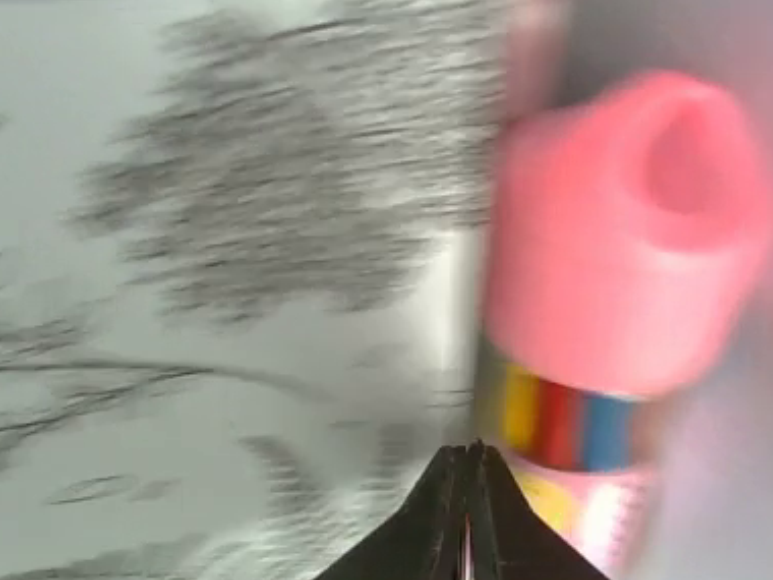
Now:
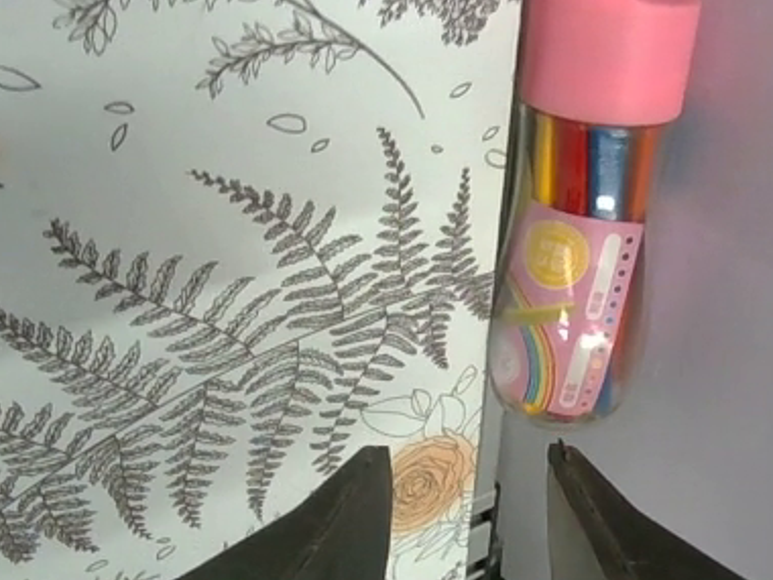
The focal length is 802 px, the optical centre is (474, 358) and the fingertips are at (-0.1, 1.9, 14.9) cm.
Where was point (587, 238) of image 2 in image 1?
[574, 493]
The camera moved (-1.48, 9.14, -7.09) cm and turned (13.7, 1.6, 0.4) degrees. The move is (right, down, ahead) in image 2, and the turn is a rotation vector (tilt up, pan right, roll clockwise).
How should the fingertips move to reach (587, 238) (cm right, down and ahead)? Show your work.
Same point in image 1: (574, 493)
Lens distortion: small
Corrected for the turn = (574, 493) rotated by (-13.7, -1.6, -0.4) degrees = (559, 701)
Parallax in y = 701 - 238 = 463 px
Pixels from centre = 701 - 358 = 343 px
Depth = (focal length * move down - pixels from centre * move ahead) / parallax = (802 * 9.14 - 343 * (-7.09)) / 463 = (7330.28 - (-2431.87)) / 463 = 9762.15 / 463 = 21.1 cm
Right of the camera = (x - centre x) * depth / focal length = (587 - 474) * 21.1 / 802 = 3.0 cm
Down from the camera = (y - centre y) * depth / focal length = (238 - 358) * 21.1 / 802 = -3.2 cm
From the fingertips = (right, down, depth) - fingertips = (3.0, -3.2, 21.1) - (-0.1, 1.9, 14.9) = (3.1, -5.1, 6.2) cm
Between the fingers? no
